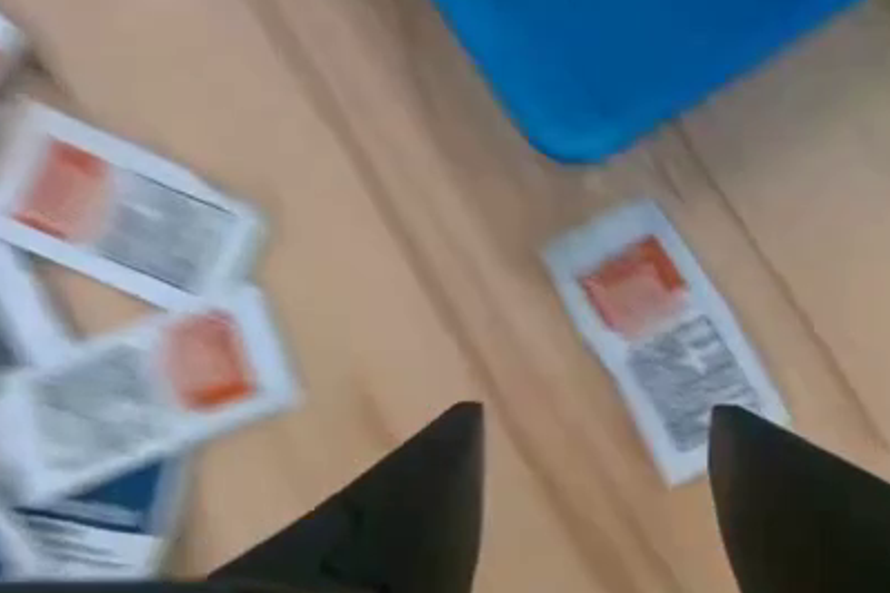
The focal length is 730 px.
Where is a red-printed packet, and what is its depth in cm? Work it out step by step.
Pixel: (168, 382)
Endpoints: (7, 449), (278, 340)
Span in pixels = √((278 - 7)² + (449 - 340)²) = 292 px
Real span ≈ 6.4 cm
Distance = focal length · real span / span in pixels = 730 · 6.4 / 292 = 16.0 cm
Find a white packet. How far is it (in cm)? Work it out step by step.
Pixel: (650, 313)
Endpoints: (608, 368), (724, 301)
Span in pixels = √((724 - 608)² + (368 - 301)²) = 134 px
Real span ≈ 3.1 cm
Distance = focal length · real span / span in pixels = 730 · 3.1 / 134 = 16.9 cm
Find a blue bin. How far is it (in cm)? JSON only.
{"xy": [614, 3], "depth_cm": 17.2}
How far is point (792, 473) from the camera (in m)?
0.080
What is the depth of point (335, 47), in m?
0.173
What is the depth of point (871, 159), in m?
0.169
